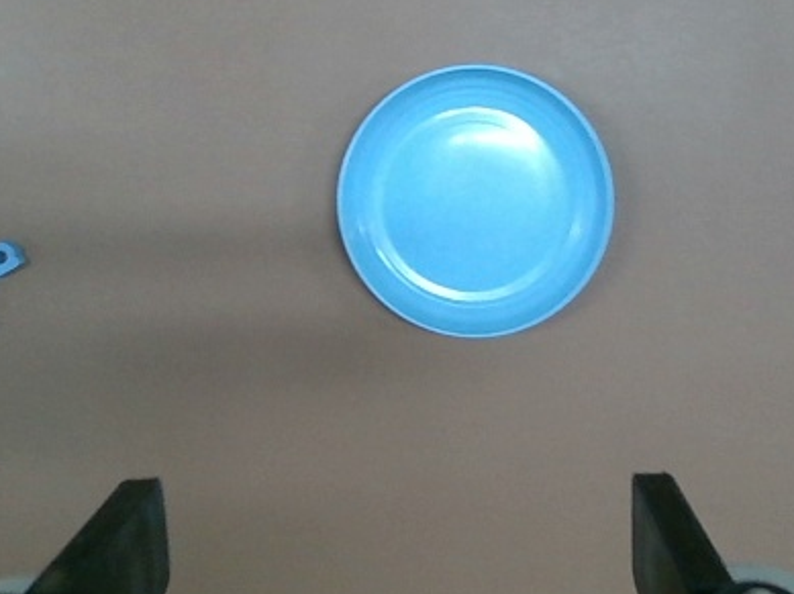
(1) Camera distance of the blue plate located at column 478, row 203?
[a] 1.274 meters
[b] 0.586 meters
Solution: b
(2) Could you tell me the width of the blue plate located at column 478, row 203?
[a] 0.951 meters
[b] 0.090 meters
[c] 0.198 meters
[d] 0.434 meters
Solution: c
